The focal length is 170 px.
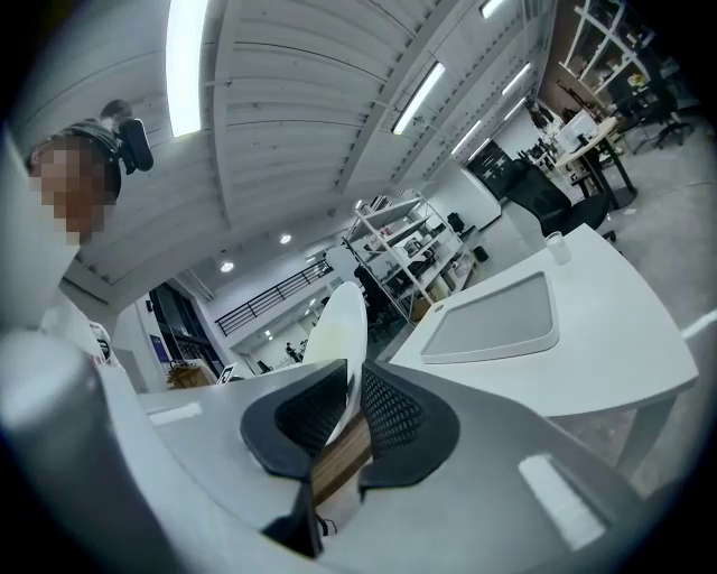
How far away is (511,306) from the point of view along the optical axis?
28.3cm

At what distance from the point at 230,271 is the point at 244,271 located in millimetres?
532

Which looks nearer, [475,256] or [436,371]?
[436,371]

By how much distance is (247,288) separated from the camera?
5.36 m

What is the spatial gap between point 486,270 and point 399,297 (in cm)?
129.6

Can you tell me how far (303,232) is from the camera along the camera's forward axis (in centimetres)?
604.6

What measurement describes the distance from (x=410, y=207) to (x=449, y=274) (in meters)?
1.27

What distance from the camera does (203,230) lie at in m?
1.28

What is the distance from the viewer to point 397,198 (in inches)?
114.83

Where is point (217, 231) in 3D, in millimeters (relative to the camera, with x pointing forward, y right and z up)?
(1370, -1400, 488)

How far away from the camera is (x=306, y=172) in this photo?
65.52 inches

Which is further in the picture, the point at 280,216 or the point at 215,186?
the point at 280,216

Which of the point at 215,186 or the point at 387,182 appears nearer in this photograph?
the point at 215,186

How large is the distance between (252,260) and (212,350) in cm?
321.1

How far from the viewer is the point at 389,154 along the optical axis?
7.526 feet

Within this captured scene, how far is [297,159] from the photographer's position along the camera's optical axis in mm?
1435

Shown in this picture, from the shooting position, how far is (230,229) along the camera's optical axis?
141.6 centimetres

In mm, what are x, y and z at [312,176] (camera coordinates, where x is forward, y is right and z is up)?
(1788, -547, 1232)

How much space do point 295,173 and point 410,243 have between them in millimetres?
1571

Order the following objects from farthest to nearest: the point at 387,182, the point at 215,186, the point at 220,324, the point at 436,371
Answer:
the point at 220,324
the point at 387,182
the point at 215,186
the point at 436,371

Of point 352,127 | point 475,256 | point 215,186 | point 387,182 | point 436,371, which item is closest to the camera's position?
point 436,371

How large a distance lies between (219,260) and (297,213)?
14.150ft

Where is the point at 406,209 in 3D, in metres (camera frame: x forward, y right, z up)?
(2.468, 0.747, 1.111)
